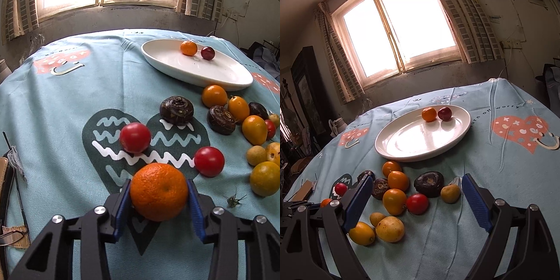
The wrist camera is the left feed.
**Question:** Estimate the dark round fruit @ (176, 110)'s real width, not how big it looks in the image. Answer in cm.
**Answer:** 4.2 cm

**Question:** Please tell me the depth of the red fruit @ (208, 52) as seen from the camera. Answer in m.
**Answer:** 0.319 m

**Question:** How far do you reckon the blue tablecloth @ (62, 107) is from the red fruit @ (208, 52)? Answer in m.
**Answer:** 0.357 m

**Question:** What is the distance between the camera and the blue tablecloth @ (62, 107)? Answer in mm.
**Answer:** 165 mm

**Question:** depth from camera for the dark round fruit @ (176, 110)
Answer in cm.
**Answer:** 17.1 cm

